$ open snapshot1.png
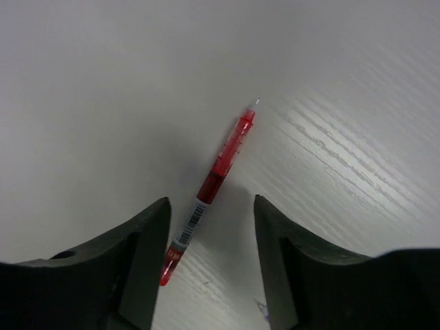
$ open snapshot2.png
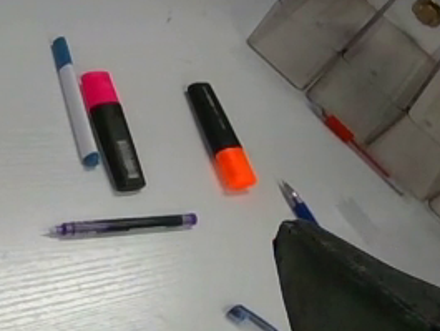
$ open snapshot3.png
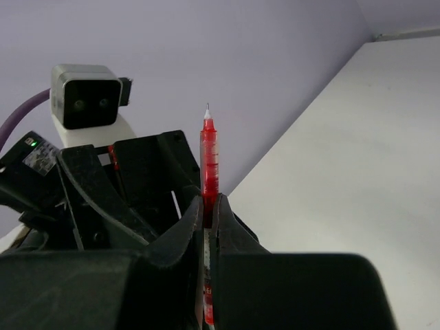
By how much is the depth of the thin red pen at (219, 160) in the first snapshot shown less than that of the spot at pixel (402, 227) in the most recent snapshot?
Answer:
7.8 inches
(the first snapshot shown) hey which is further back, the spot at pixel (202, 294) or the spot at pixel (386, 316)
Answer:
The spot at pixel (202, 294)
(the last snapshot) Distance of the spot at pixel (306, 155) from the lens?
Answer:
Around 22.9 inches
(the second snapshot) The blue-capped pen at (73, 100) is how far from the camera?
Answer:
Around 20.0 inches
